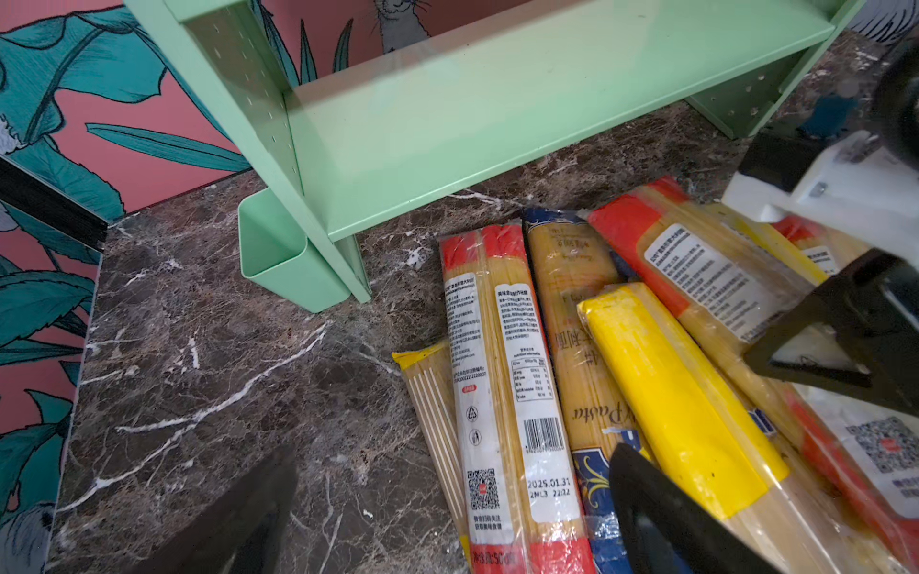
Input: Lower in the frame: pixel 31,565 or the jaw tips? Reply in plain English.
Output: Pixel 31,565 is lower in the frame.
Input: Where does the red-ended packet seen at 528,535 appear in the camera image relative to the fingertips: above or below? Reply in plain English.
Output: The red-ended packet seen at 528,535 appears below the fingertips in the camera image.
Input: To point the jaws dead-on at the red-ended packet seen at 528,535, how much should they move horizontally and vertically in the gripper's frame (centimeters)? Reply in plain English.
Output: Adjust 5.2 centimetres right and 14.7 centimetres down.
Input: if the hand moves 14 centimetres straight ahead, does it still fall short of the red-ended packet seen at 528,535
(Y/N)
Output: N
